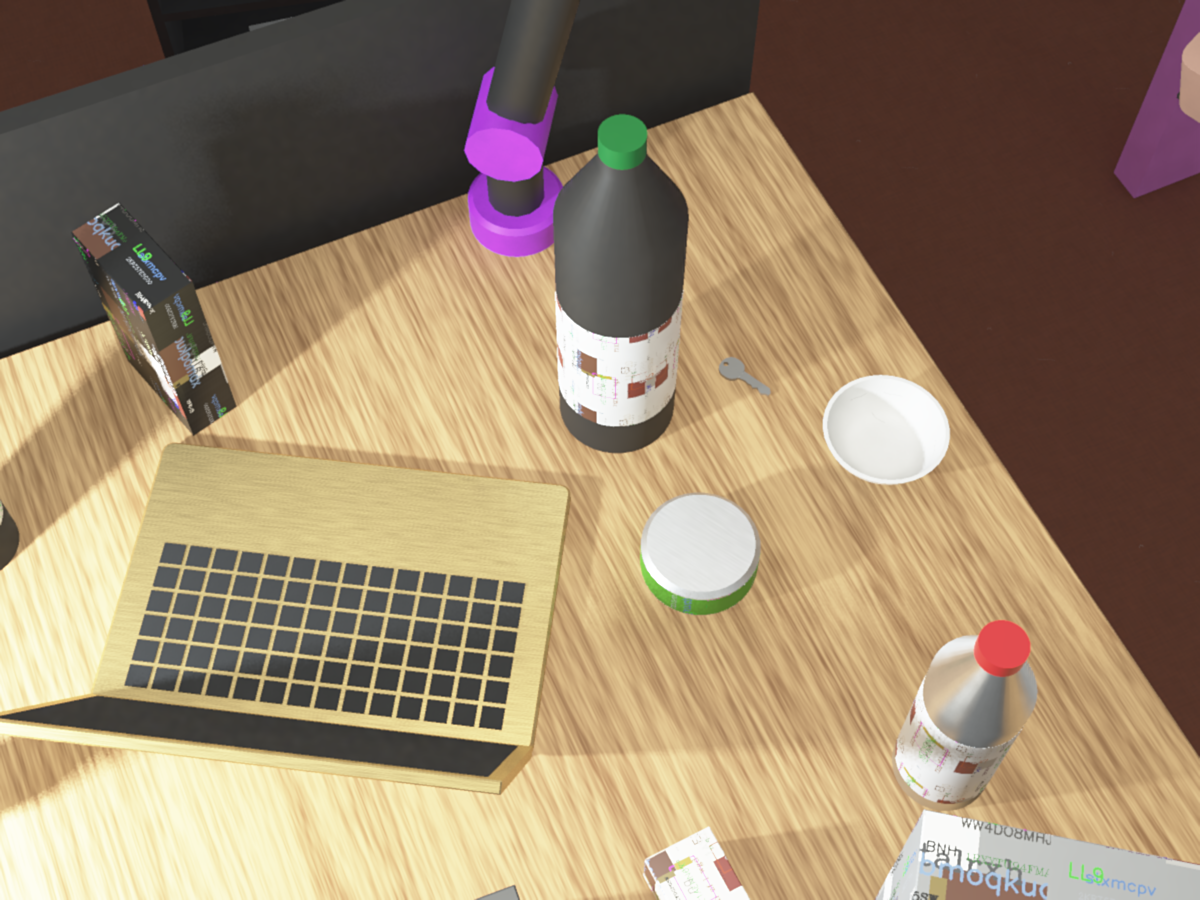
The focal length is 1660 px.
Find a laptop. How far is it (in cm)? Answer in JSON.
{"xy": [327, 621], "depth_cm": 116.7}
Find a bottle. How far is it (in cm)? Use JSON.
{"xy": [619, 292], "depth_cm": 107.1}
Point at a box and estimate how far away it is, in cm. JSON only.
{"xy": [155, 317], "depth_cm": 112.8}
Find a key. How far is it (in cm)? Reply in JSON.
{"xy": [739, 373], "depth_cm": 128.3}
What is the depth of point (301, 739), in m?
1.016
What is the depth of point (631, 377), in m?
1.161
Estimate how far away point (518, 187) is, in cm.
128.8
